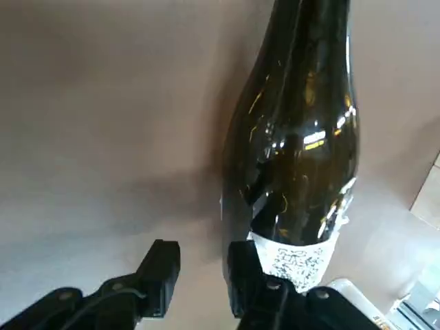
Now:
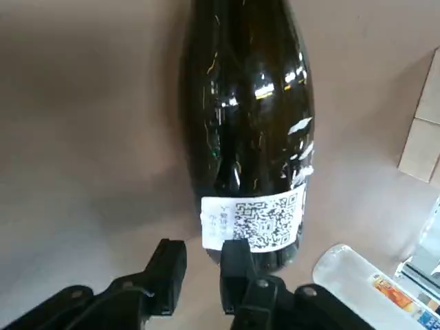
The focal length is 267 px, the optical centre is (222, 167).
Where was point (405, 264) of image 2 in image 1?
[402, 301]
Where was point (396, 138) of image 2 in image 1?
[413, 183]
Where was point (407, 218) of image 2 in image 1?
[410, 259]
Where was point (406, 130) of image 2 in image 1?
[423, 176]
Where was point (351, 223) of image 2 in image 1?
[358, 258]
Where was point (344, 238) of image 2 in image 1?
[348, 273]
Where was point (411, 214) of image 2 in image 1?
[415, 255]
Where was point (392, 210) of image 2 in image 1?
[397, 250]
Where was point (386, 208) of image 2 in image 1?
[392, 247]
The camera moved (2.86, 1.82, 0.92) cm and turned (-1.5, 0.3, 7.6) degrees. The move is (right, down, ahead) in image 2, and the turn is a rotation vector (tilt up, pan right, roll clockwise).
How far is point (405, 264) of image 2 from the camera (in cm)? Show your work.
Same point in image 1: (402, 301)
Lens distortion: small
Corrected for the turn = (402, 301) rotated by (1.5, -0.3, -7.6) degrees = (413, 268)
Parallax in x = 413 − 405 = 8 px, too small to triangulate
Depth ≈ 82.9 cm
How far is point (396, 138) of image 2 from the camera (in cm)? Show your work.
Same point in image 1: (413, 183)
Lens distortion: small
Corrected for the turn = (413, 183) rotated by (1.5, -0.3, -7.6) degrees = (411, 151)
Parallax in x = 411 − 396 = 15 px
Pixels from centre = 411 − 222 = 189 px
Depth = (focal length × move right − pixels from centre × move ahead) / parallax = (267 × 2.86 − 189 × 0.92) / 15 = (763.62 − 173.88) / 15 = 589.74 / 15 = 39.3 cm
